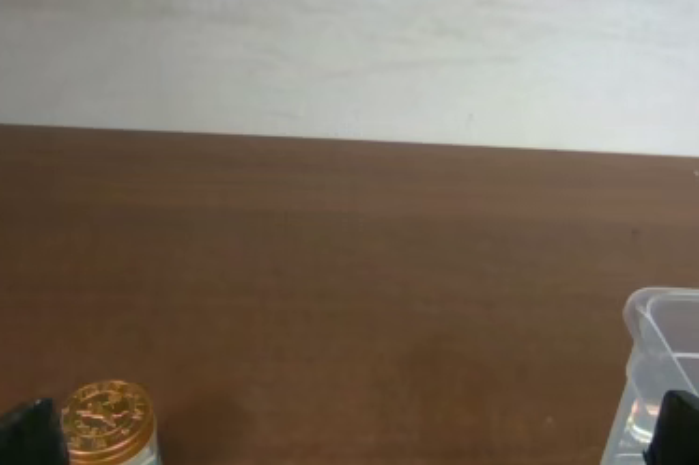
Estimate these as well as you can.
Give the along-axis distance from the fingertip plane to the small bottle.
10.9 cm
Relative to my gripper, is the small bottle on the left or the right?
Left
